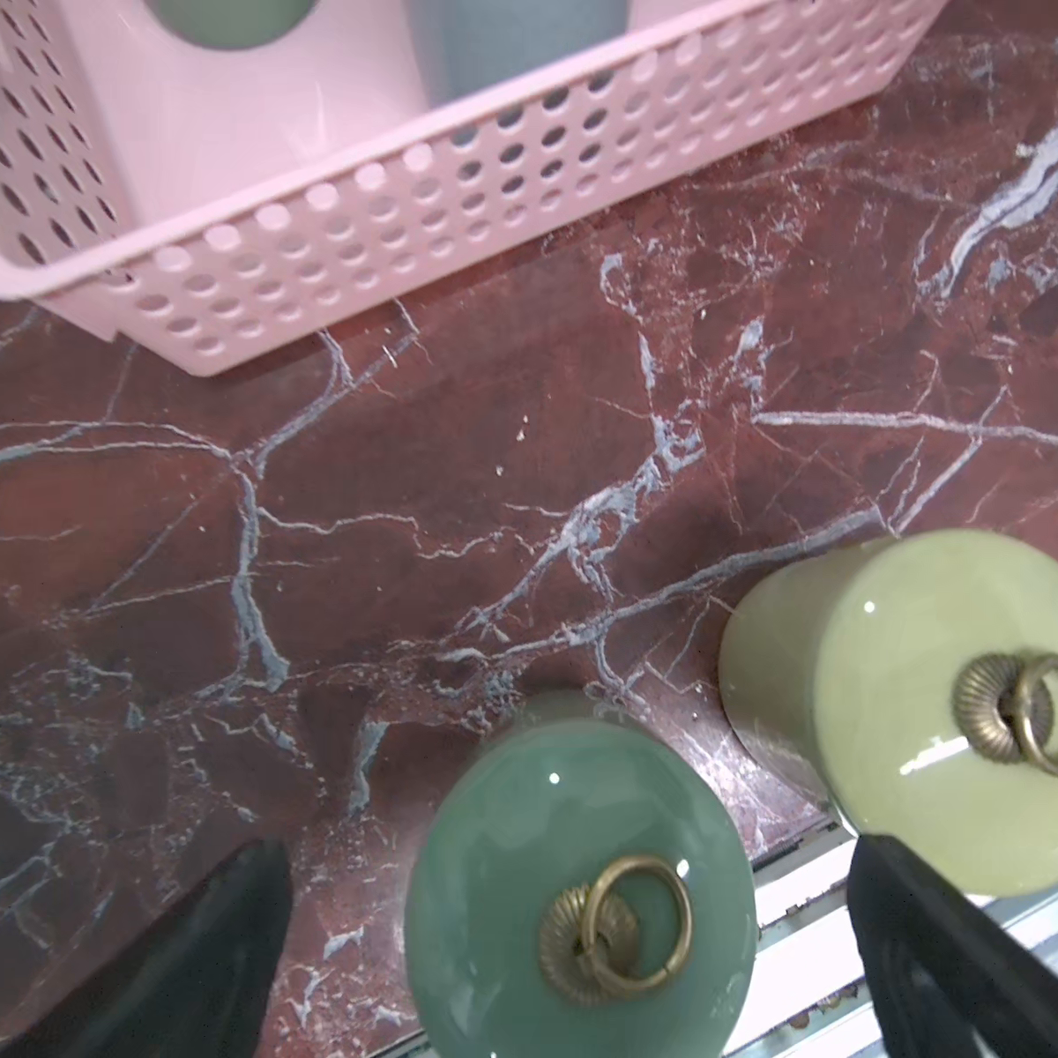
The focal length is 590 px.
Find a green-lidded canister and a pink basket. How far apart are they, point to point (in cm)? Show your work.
Green-lidded canister: pixel (583, 839), depth ~ 12.6 cm
Pink basket: pixel (78, 163), depth ~ 20.5 cm
Offset in the image plane ~ 25.0 cm
Depth offset = 20.5 - 12.6 = 7.9 cm
Total distance = sqrt(offset in the image plane**2 + depth offset**2) = sqrt(25.0**2 + 7.9**2) = 26.2 cm
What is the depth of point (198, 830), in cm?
21.0
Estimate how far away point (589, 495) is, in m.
0.232
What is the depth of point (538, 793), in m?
0.130
